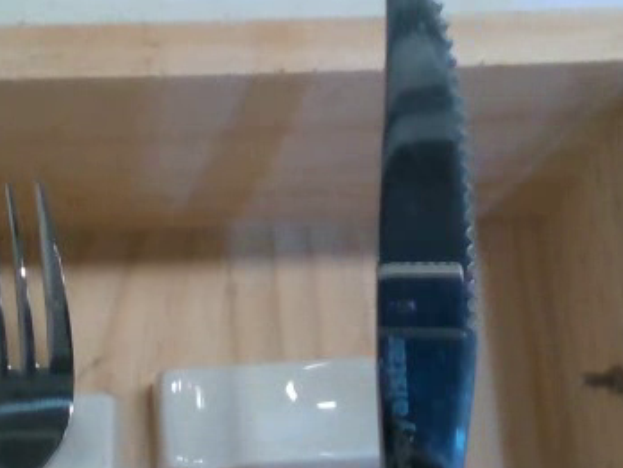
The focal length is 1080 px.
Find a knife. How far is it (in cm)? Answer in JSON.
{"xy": [425, 314], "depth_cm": 17.2}
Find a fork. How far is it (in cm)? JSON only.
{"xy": [11, 400], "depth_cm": 30.0}
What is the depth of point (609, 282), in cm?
29.3
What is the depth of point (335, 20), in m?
0.260
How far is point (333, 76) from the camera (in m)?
0.262
